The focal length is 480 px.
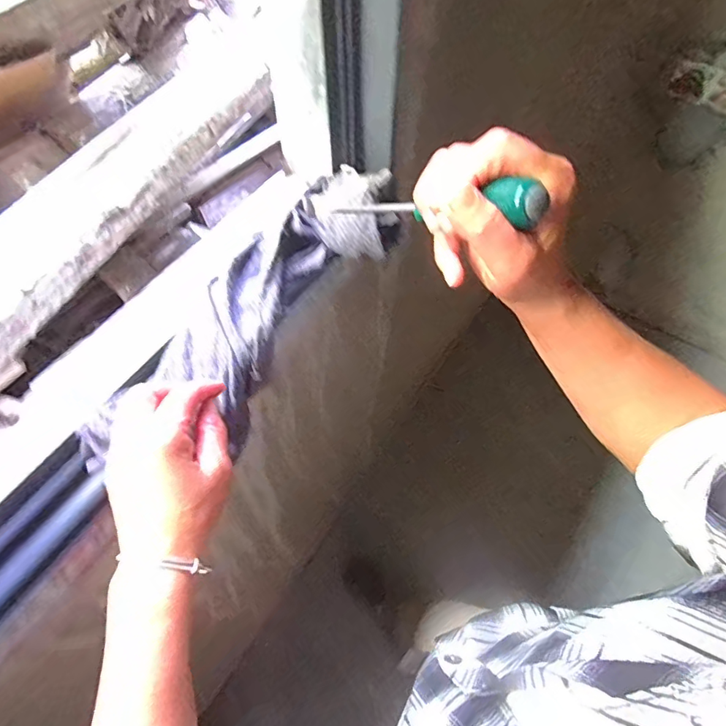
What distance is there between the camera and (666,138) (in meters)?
1.31

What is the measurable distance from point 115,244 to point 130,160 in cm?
8.7

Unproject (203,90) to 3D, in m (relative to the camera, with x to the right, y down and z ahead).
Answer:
(-0.188, -0.320, 0.564)

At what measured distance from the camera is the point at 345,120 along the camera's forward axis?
0.49 metres

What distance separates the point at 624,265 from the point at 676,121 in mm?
569

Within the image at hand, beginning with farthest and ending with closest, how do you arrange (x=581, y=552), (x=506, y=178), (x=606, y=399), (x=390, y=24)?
(x=581, y=552) > (x=390, y=24) > (x=606, y=399) > (x=506, y=178)

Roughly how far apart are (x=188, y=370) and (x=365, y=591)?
1.05m

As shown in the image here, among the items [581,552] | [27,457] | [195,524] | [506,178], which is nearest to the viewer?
[506,178]

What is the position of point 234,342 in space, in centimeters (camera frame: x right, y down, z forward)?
(-11.7, -1.9, 43.5)

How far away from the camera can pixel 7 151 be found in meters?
0.49

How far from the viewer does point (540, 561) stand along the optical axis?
1.32 metres

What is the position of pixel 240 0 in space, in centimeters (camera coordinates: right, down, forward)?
(-19.1, -56.2, 74.7)

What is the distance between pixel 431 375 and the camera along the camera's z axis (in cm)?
137.2

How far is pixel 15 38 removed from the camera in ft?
1.45

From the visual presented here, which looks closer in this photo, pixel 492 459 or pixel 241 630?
pixel 241 630

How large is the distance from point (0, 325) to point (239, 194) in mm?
457

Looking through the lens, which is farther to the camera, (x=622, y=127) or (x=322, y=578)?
(x=622, y=127)

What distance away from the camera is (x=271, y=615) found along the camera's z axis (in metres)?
1.16

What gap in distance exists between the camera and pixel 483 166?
0.26 metres

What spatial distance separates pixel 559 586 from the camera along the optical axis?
51.44 inches

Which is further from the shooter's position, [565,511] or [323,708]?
[565,511]

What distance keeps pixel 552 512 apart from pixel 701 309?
0.96m

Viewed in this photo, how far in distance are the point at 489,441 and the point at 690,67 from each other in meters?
1.03
